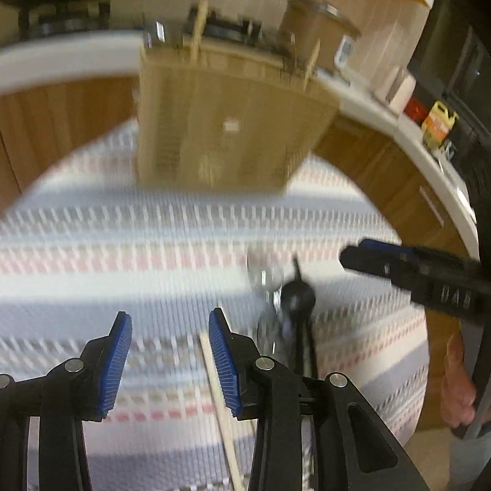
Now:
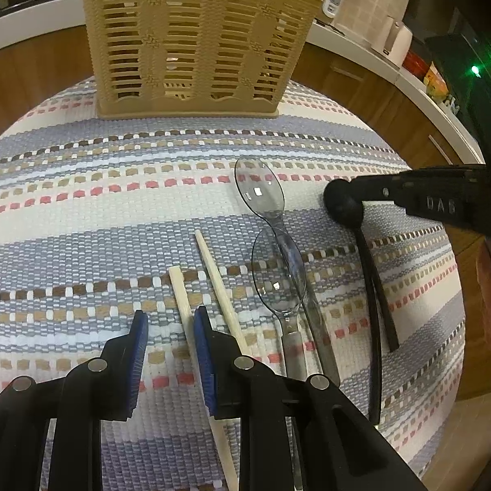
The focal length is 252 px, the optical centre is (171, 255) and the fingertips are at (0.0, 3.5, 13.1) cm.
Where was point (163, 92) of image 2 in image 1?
[196, 172]
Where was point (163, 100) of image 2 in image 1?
[195, 177]
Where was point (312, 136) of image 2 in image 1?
[311, 210]
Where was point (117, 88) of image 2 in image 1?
[158, 164]
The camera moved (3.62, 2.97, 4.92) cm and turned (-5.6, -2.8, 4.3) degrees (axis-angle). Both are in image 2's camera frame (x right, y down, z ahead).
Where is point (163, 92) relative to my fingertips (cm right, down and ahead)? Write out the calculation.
In image 1: (196, 172)
Lens distortion: too large to triangulate
Depth: about 18.3 cm
Right of the camera: about -0.7 cm
Down from the camera: about -14.0 cm
From the fingertips = (right, down, depth) - fingertips = (-0.7, -14.0, 18.3) - (0.0, 3.5, 13.1) = (-0.7, -17.5, 5.2) cm
Would closing now pinch that exact spot? no
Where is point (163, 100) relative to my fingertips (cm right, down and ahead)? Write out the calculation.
In image 1: (195, 177)
Lens distortion: too large to triangulate
Depth: about 19.0 cm
Right of the camera: about -0.8 cm
Down from the camera: about -13.6 cm
From the fingertips = (right, down, depth) - fingertips = (-0.8, -13.6, 19.0) - (0.0, 3.5, 13.1) = (-0.8, -17.1, 5.9) cm
Would closing now pinch that exact spot? no
